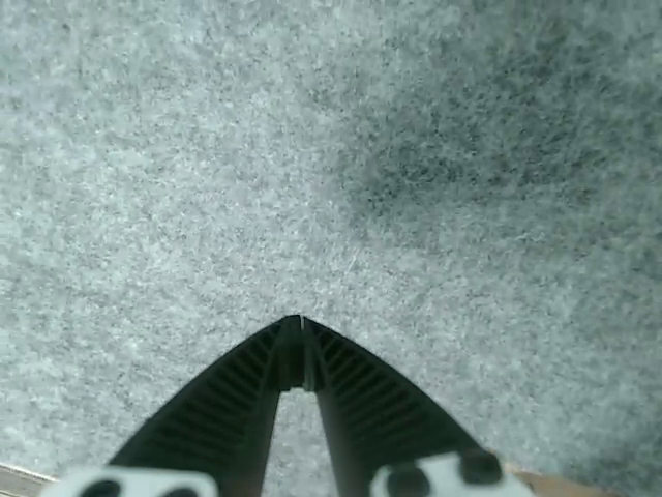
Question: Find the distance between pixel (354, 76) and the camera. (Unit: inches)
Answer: 5.8 inches.

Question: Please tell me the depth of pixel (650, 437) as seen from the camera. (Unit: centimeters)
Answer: 19.5 centimeters.

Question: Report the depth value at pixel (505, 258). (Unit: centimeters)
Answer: 16.9 centimeters.

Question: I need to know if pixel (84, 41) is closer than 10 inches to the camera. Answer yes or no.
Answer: Yes.

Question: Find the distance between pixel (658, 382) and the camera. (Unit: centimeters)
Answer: 18.7 centimeters.

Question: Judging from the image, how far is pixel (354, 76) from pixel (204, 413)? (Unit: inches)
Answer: 4.2 inches.

